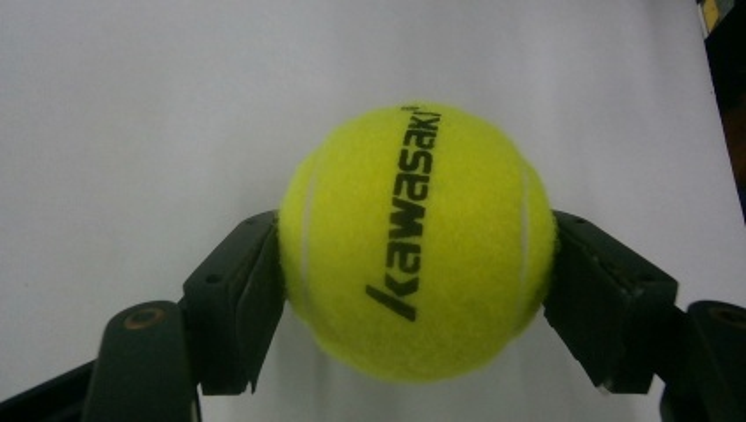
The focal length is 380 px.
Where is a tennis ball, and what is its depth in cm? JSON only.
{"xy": [416, 224], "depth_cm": 5.8}
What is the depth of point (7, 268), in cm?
11.3
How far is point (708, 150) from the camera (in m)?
0.159
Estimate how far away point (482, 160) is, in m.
0.062
